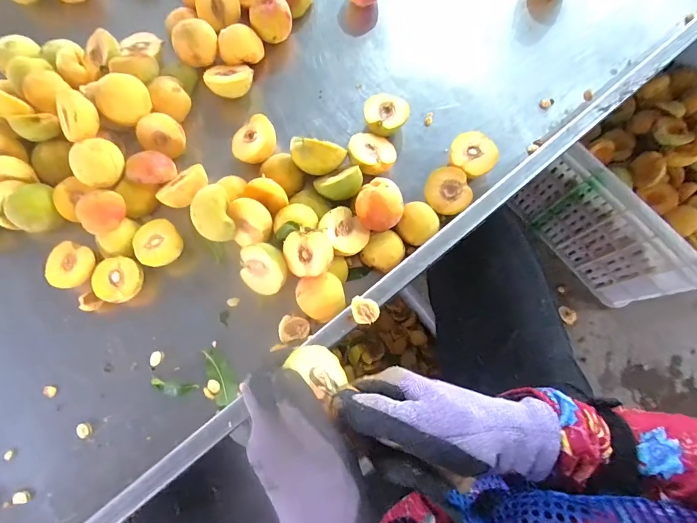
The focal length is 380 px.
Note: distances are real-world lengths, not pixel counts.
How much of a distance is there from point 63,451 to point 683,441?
58.2 centimetres

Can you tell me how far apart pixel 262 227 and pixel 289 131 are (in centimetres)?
16.5

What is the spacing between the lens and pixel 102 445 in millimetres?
424

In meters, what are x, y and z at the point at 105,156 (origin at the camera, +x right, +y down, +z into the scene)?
(-0.289, -0.125, 0.451)

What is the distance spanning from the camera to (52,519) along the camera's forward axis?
41.0 cm

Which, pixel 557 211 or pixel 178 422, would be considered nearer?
pixel 178 422

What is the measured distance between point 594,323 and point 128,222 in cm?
89.7

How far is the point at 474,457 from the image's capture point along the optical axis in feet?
0.808

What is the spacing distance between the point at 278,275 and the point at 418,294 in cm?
23.8

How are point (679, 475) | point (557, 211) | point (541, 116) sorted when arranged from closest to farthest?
point (679, 475), point (541, 116), point (557, 211)

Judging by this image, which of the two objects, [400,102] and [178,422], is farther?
[400,102]

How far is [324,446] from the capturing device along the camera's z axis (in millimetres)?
254

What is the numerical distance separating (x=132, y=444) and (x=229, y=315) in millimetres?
174

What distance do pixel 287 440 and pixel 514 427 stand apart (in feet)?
0.509

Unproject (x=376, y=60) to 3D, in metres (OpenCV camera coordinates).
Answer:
(0.041, -0.300, 0.565)

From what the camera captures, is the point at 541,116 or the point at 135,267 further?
the point at 541,116

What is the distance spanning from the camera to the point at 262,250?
43.1 cm

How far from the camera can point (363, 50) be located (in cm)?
57.3

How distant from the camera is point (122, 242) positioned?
0.457 m

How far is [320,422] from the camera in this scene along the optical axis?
0.850 ft

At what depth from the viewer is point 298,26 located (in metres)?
0.576

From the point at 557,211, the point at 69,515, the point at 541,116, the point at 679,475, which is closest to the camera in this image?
the point at 679,475

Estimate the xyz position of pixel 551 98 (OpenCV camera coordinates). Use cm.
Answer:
(28.4, -22.7, 52.8)
